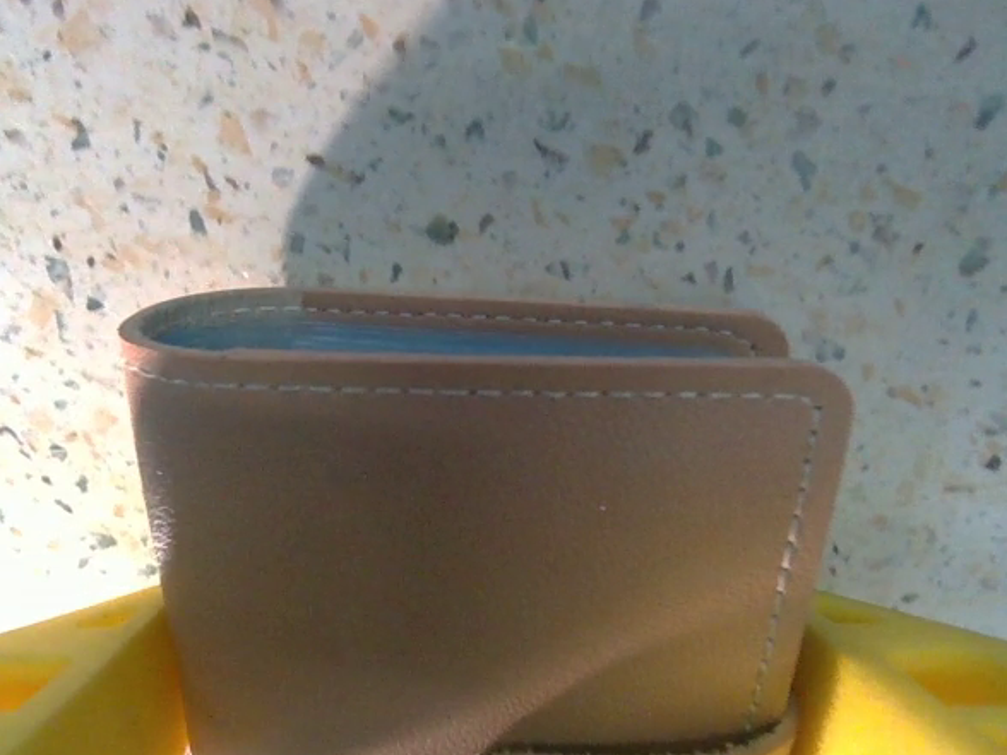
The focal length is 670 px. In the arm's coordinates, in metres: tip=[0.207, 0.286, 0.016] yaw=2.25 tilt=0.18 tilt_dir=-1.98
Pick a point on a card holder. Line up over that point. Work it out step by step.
Card holder: pixel (471, 535)
Spot straight below the gripper: (471, 618)
Offset right in the image ≈ 0.001 m
Offset up in the image ≈ 0.027 m
Image right, in the arm's axes = (cos(yaw), sin(yaw)) = (cos(2.25), sin(2.25)) = (-0.628, 0.778)
Image up, in the arm's axes = (-sin(yaw), cos(yaw)) = (-0.778, -0.628)
Move = offset right · image right + offset up · image up = 0.001 · (-0.628, 0.778) + 0.027 · (-0.778, -0.628) = (-0.022, -0.016) m
New position = tip + move = (0.207, 0.286) + (-0.022, -0.016) = (0.185, 0.270) m
Length of the move = √((-0.022)² + (-0.016)²) = 0.027 m
Lined up before moving (within 0.02 m)? 0.027 ≥ 0.02, so no
